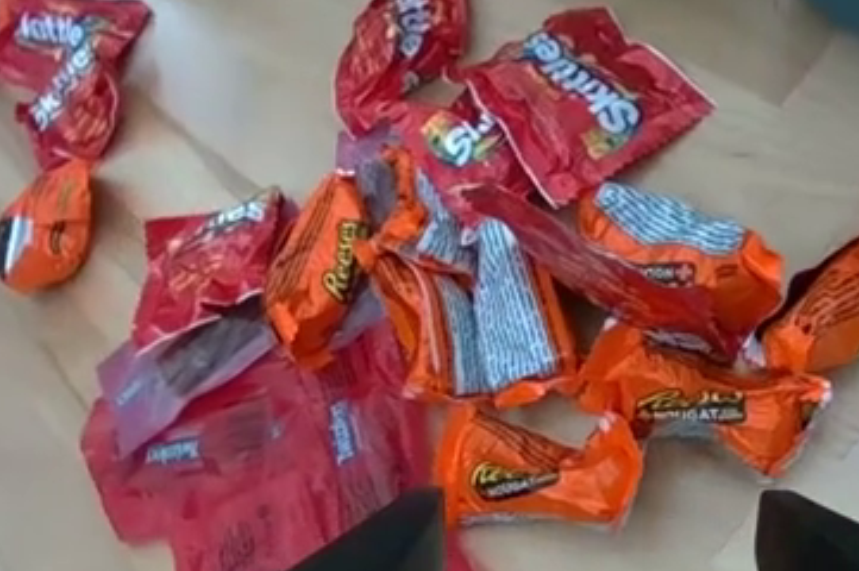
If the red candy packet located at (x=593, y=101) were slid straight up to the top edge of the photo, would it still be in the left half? no
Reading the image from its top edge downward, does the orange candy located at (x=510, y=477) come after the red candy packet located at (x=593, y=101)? yes
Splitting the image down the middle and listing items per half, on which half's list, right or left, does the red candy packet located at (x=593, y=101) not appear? left
